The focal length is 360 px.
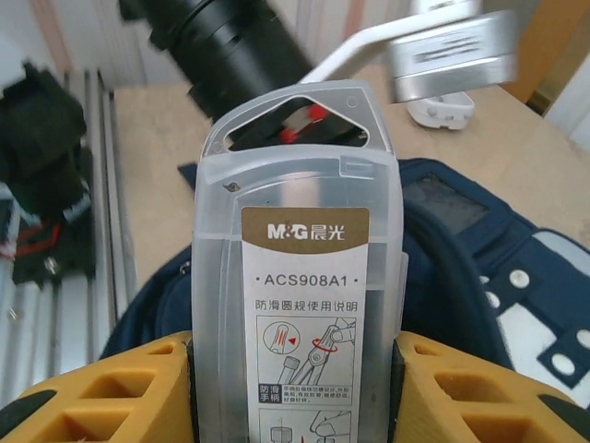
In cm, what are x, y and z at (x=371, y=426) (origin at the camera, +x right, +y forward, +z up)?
(1.7, 7.9, -4.6)

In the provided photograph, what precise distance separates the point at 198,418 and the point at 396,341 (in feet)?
0.158

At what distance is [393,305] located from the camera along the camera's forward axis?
0.078m

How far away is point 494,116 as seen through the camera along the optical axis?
2.138 feet

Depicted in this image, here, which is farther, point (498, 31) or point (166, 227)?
point (166, 227)

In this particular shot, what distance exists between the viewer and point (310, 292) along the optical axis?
0.250 feet

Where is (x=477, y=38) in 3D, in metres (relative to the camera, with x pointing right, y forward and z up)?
(0.055, 0.109, 0.056)

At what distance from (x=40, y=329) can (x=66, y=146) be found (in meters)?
0.166

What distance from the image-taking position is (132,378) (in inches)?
2.83

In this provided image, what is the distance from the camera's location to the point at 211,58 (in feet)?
0.499

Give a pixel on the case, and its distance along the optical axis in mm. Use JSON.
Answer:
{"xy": [300, 185], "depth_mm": 76}

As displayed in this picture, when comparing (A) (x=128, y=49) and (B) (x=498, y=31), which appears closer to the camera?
(B) (x=498, y=31)

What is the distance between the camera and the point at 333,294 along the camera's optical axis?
3.00 inches

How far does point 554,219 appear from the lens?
48.3 centimetres

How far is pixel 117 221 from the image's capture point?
16.05 inches

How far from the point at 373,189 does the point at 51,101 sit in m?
0.345

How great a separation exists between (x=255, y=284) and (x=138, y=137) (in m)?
0.505

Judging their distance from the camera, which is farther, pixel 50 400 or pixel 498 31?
pixel 498 31
